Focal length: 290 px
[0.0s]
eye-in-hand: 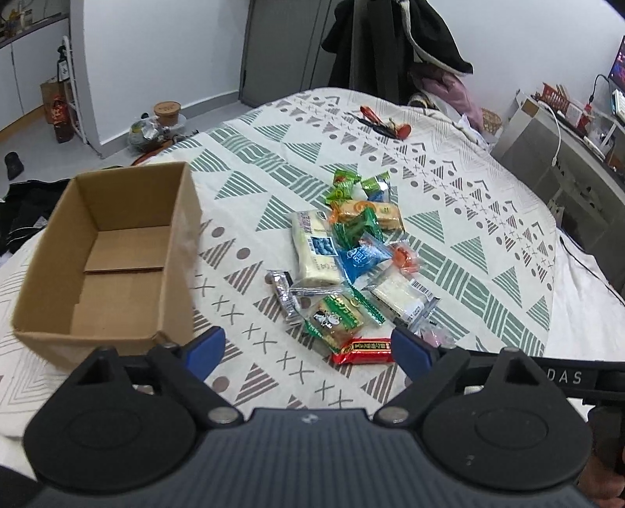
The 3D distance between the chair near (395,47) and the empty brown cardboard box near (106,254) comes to 82.4 centimeters.
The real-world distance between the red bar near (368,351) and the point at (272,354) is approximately 9.1 centimeters.
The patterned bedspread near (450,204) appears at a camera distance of 47.6 centimeters.
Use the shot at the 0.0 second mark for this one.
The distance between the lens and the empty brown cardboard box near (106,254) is 29.8 centimeters.
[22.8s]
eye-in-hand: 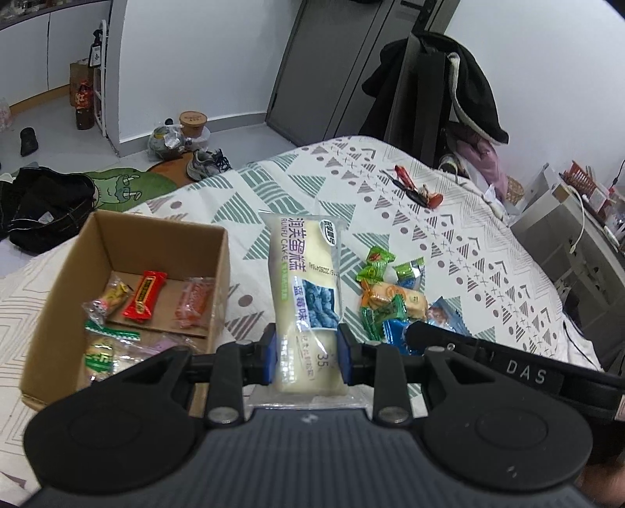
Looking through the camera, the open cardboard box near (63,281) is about 19.2 centimeters away.
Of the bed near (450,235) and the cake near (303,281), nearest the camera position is the cake.
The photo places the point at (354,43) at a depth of 109.4 centimeters.
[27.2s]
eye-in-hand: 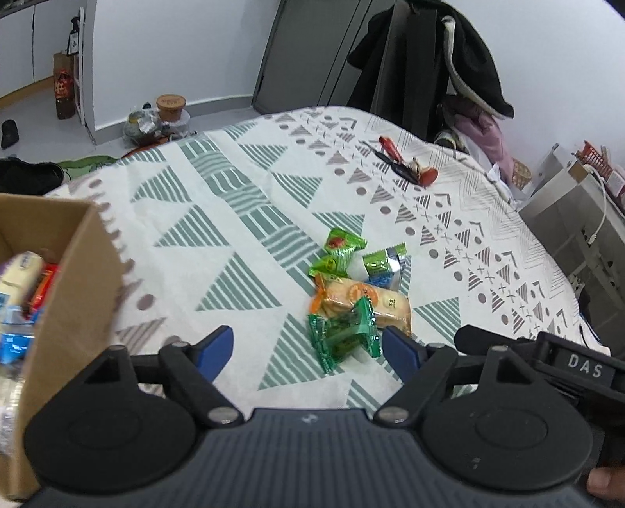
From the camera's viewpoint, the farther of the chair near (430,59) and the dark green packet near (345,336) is the chair.
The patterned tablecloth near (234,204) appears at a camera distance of 33.2 centimeters.
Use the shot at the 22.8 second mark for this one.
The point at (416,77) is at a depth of 68.1 centimeters.
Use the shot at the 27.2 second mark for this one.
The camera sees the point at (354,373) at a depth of 23.9 centimeters.
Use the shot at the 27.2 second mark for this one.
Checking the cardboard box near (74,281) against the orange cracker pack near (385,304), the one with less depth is the cardboard box.
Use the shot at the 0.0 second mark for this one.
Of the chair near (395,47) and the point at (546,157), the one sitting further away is the point at (546,157).
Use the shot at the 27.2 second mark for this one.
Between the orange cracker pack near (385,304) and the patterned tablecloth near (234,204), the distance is 20.4 centimeters.
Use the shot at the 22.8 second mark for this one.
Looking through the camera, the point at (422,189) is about 62.5 centimeters away.
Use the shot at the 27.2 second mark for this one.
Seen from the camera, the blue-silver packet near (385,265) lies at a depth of 27.9 centimeters.
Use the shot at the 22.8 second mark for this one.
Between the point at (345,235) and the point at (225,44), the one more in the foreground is the point at (345,235).
